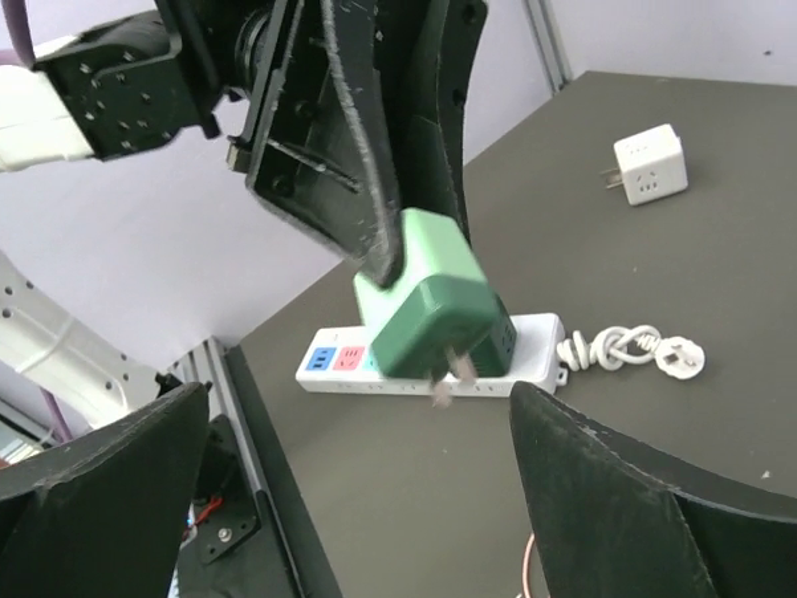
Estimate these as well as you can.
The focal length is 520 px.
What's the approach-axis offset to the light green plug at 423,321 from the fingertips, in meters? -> Approximately 0.019 m.
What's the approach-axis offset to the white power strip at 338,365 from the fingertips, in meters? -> Approximately 0.264 m.
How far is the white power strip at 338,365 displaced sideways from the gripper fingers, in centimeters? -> Maybe 3.4 cm to the left.
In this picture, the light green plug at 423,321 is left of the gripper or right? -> I'm going with right.
